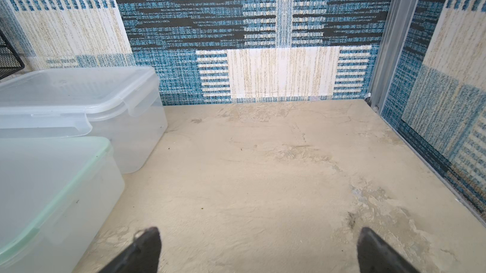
[INFO] TCP lateral offset to the frosted tub at 69,105: 22.7 cm to the left
[INFO] remaining stroke from the jaw tips to the frosted tub at 69,105: 16.0 cm
[INFO] the frosted tub at 69,105 height off gripper centerline, wrist view: 0.4 cm up
